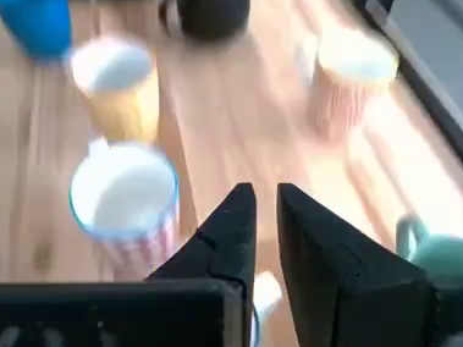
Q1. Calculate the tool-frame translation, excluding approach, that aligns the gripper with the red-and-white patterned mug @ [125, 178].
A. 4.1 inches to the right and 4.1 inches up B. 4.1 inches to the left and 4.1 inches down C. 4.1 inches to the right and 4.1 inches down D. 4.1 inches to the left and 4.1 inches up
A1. B.

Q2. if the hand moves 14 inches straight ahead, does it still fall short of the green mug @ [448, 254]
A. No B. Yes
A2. A.

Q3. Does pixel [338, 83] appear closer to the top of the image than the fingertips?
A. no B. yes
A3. B.

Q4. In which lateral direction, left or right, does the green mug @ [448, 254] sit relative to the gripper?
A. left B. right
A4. B.

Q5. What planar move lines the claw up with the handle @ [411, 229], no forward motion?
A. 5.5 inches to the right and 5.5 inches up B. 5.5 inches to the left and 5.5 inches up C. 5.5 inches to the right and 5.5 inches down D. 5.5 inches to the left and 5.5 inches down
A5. C.

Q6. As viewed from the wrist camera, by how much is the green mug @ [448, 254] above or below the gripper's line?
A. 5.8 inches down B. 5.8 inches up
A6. A.

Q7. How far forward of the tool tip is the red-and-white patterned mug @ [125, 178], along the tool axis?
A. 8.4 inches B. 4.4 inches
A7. A.

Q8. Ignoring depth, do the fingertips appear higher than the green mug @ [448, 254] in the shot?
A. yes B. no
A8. A.

